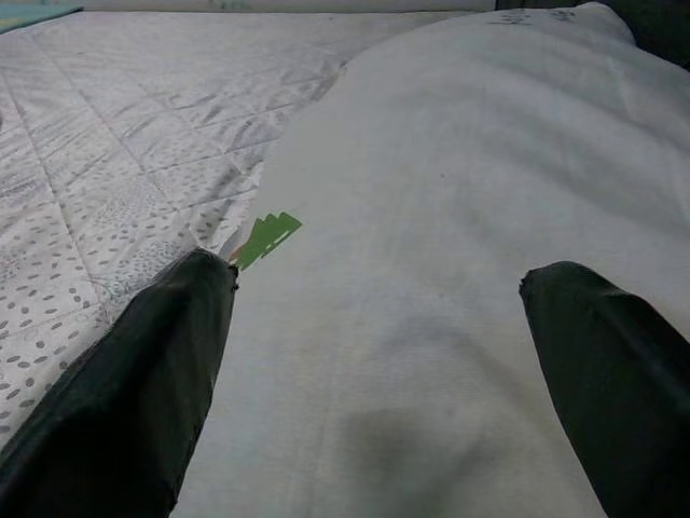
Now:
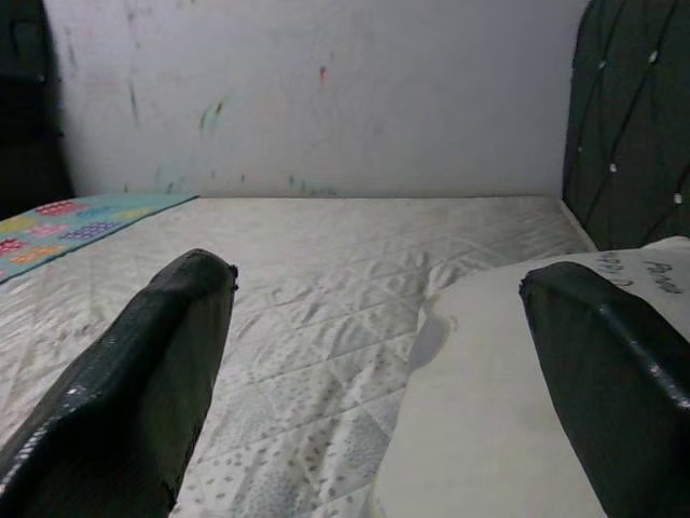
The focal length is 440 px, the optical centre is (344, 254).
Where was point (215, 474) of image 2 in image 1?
[98, 247]
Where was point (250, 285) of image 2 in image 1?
[145, 92]
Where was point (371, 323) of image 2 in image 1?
[277, 120]
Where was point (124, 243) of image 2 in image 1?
out of view
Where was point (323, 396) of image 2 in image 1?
[220, 181]
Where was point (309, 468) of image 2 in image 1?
[200, 238]
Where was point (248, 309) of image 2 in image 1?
[142, 112]
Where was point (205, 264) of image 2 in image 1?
on the gripper
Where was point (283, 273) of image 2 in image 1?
[183, 81]
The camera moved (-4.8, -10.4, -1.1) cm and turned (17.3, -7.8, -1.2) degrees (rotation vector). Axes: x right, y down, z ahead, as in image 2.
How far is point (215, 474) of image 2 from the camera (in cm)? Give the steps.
In image 1: (98, 247)
Lens distortion: small
Corrected for the turn = (98, 247) rotated by (-17.3, 7.8, 1.2) degrees = (163, 375)
Disparity in y = 375 - 474 = -99 px
Pixels from centre = 375 - 254 = 121 px
Depth = (focal length * move down - pixels from centre * move ahead) / disparity = (440 * (-10.4) - 121 * (-1.1)) / (-99) = (-4576 - (-133.1)) / (-99) = -4442.9 / (-99) = 44.9 cm
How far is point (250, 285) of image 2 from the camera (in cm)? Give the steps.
In image 1: (145, 92)
Lens distortion: small
Corrected for the turn = (145, 92) rotated by (-17.3, 7.8, 1.2) degrees = (225, 233)
Disparity in y = 233 - 285 = -52 px
Pixels from centre = 233 - 254 = -21 px
Depth = (focal length * move down - pixels from centre * move ahead) / disparity = (440 * (-10.4) - (-21) * (-1.1)) / (-52) = (-4576 - 23.1) / (-52) = -4599.1 / (-52) = 88.4 cm
